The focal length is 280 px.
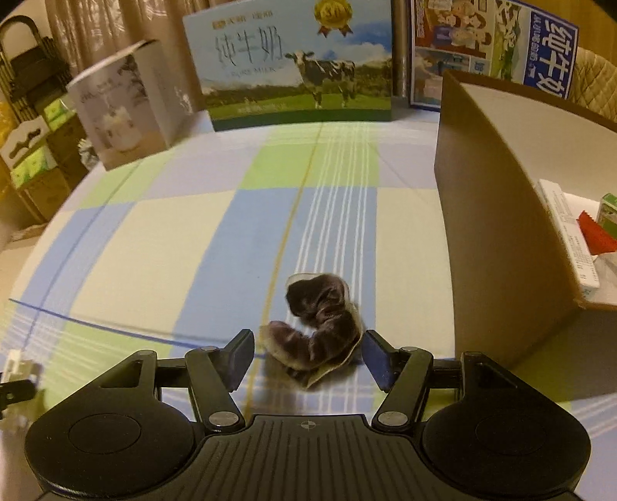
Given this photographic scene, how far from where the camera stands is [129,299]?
0.734 feet

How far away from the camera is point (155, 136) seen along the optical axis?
1.232 feet

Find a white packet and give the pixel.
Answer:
[570,239]

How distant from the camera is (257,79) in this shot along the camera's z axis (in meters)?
0.335

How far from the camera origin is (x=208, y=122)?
44.5 cm

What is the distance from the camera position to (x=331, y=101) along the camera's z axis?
1.161ft

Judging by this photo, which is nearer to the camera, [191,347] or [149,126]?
[191,347]

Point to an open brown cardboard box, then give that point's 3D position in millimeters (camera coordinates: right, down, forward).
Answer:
(497, 231), at (90, -17, 114)

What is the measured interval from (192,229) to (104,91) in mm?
294

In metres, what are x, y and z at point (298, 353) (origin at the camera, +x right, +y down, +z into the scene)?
(-0.004, 0.040, 0.132)

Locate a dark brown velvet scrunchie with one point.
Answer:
(319, 331)

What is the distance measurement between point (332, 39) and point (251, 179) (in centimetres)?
21.3

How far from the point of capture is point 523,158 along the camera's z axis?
0.231m

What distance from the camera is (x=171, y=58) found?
0.372 meters

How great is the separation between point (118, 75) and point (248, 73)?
0.196 meters

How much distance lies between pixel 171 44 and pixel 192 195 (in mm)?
331

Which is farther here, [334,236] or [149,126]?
[149,126]

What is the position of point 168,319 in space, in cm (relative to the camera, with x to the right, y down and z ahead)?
(-10.9, 4.1, 20.7)

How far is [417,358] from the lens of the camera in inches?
3.46

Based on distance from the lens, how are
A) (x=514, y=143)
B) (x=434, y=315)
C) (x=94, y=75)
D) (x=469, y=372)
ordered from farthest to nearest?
(x=94, y=75)
(x=514, y=143)
(x=434, y=315)
(x=469, y=372)
